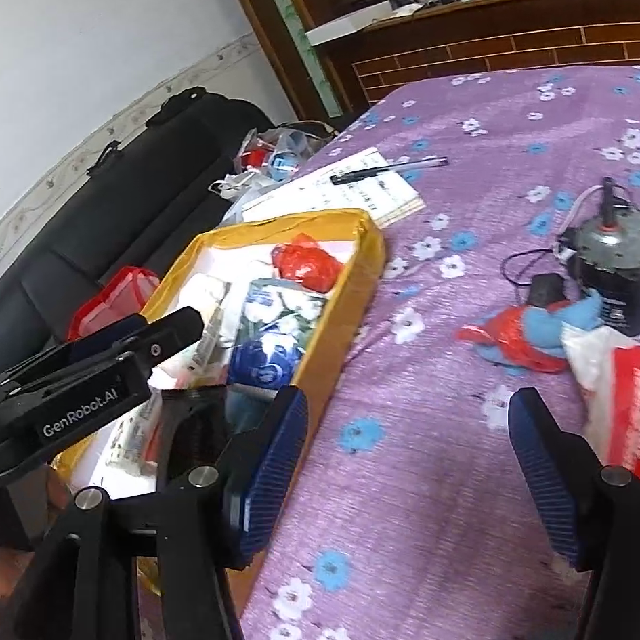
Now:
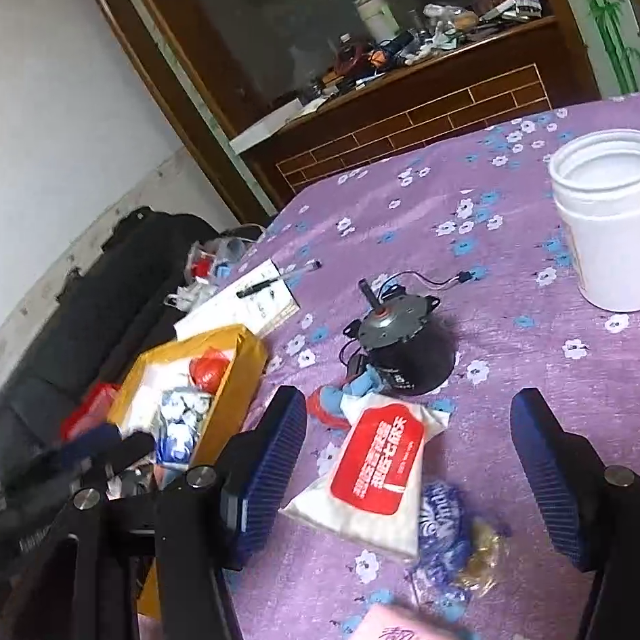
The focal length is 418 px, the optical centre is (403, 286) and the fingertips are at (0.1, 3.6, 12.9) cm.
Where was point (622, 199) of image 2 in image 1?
out of view
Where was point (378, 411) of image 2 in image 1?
[626, 353]
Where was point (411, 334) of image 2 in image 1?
out of view
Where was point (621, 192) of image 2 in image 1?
out of view
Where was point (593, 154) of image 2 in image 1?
out of view
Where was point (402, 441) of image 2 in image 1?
out of view
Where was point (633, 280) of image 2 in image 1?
out of view
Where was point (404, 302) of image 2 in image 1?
[629, 220]
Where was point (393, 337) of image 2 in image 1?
[635, 260]
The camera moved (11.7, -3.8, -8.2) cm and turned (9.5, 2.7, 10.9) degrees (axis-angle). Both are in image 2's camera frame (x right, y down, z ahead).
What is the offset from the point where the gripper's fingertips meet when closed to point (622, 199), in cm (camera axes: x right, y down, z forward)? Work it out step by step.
In image 1: out of view, so can't triangulate
Depth ≈ 21.5 cm
Right of the camera ≈ 12.7 cm
Down from the camera ≈ -5.1 cm
From the fingertips = (right, down, depth) − fingertips = (12.7, -5.1, 21.5) − (0.1, 3.6, 12.9) = (12.6, -8.7, 8.6) cm
Between the fingers? no
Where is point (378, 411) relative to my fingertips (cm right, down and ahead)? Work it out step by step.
In image 1: (626, 353)
Lens distortion: too large to triangulate
Depth ≈ 25.2 cm
Right of the camera ≈ -1.5 cm
Down from the camera ≈ 7.8 cm
From the fingertips = (right, down, depth) − fingertips = (-1.5, 7.8, 25.2) − (0.1, 3.6, 12.9) = (-1.6, 4.2, 12.3) cm
Between the fingers? no
